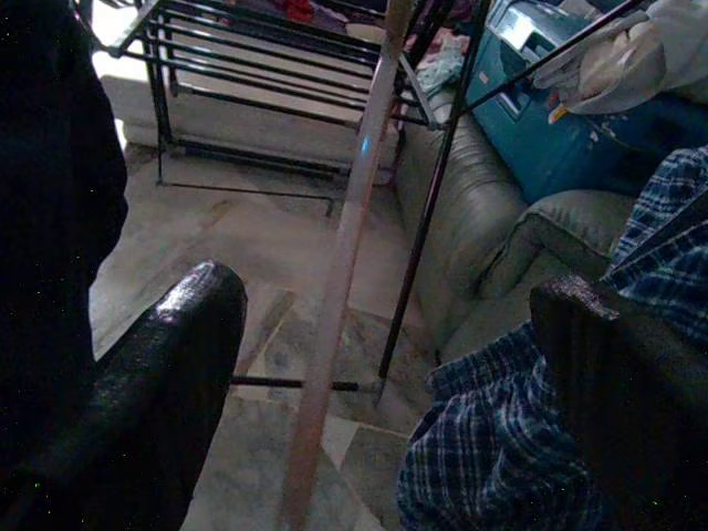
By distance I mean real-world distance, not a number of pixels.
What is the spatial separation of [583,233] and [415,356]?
1.598 ft

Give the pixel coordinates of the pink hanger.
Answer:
[342, 254]

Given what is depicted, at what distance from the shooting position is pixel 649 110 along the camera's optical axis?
0.665m

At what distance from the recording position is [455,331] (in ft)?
3.111

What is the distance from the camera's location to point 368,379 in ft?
3.094

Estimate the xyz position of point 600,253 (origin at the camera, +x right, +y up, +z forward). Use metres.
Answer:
(0.356, 0.009, 0.645)

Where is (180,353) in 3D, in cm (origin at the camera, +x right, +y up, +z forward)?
(-2.6, -1.4, 6.7)

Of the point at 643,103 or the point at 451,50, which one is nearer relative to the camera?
the point at 643,103

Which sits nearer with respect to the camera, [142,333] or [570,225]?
[142,333]

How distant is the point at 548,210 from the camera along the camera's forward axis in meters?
0.704

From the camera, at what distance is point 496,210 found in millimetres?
828

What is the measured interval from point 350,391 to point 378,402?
0.208 ft

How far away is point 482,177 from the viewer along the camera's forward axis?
914mm

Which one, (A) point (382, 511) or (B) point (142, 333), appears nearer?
(B) point (142, 333)

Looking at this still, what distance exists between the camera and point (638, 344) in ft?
0.222

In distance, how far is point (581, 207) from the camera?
67.9cm

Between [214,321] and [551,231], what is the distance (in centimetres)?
71.0

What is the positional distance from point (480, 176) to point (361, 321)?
0.420m
